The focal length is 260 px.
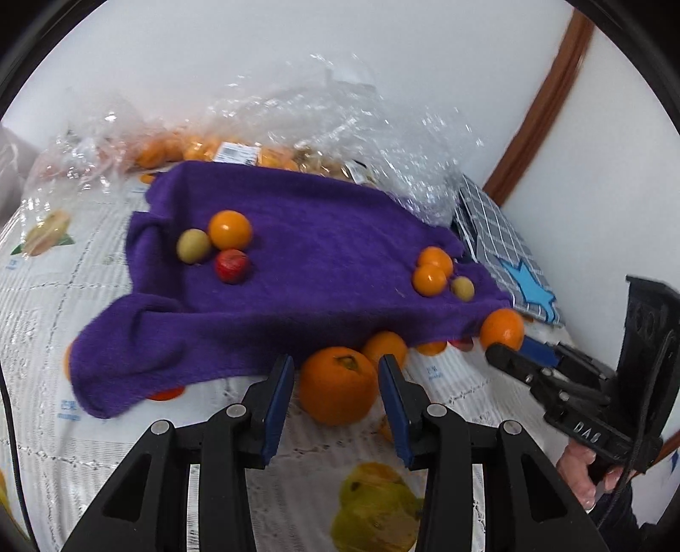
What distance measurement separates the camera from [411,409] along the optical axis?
7.6 centimetres

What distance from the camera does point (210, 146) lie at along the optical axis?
0.288m

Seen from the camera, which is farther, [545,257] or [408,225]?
[545,257]

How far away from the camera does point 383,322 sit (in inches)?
6.21

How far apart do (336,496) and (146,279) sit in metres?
0.150

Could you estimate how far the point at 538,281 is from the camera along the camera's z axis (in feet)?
1.290

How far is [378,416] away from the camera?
0.147 m

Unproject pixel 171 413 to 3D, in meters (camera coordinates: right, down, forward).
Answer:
(-0.082, 0.060, 0.102)

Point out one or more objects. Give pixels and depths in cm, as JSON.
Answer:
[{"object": "red fruit", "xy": [231, 266], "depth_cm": 16.3}, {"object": "purple towel", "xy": [297, 263], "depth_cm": 21.2}, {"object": "yellow-green fruit", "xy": [463, 288], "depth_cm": 25.3}, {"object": "large orange", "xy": [337, 384], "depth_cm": 11.6}]

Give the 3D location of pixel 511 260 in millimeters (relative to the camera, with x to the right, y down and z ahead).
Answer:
(321, -62, 399)

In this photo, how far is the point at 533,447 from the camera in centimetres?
5.0

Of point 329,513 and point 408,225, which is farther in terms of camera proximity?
point 408,225

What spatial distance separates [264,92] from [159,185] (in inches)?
9.18

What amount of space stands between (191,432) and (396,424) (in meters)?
0.069

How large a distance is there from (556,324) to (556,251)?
0.859 ft

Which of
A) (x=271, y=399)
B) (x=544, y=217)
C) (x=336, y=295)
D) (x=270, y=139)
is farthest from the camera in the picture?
(x=544, y=217)

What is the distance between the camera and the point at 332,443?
0.409 ft

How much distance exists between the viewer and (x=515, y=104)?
0.408m
